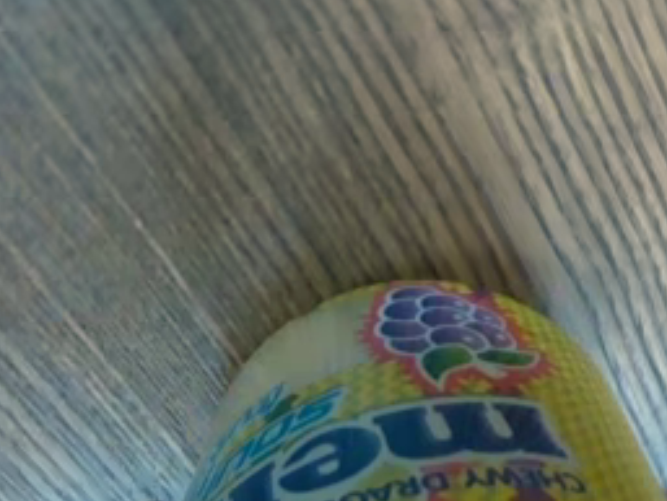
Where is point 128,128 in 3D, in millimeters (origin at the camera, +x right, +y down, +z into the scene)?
(-25, -15, 109)

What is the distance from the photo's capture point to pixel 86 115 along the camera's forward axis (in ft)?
0.35

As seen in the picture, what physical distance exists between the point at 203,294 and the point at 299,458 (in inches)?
1.70

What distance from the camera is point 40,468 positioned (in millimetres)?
124

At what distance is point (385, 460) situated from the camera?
7.4 cm

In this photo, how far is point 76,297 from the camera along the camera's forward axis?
116 millimetres

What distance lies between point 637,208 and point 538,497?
64 millimetres

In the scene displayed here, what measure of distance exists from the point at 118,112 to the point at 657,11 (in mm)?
72

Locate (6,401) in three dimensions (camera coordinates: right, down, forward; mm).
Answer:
(-44, 20, 120)

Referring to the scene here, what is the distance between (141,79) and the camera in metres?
0.11

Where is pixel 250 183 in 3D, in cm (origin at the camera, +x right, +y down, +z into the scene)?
(-1.1, -0.9, 11.3)

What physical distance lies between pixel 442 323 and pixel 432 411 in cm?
2.2

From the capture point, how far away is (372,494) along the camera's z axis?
0.07 m

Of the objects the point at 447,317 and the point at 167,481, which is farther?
the point at 167,481

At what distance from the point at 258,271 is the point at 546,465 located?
55mm

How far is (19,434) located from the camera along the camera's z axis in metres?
0.12

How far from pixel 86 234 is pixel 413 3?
0.05 meters

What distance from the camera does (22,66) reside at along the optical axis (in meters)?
0.11

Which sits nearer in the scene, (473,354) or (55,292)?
(473,354)

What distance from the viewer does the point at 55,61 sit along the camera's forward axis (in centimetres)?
10.6

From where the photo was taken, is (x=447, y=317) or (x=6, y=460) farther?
(x=6, y=460)
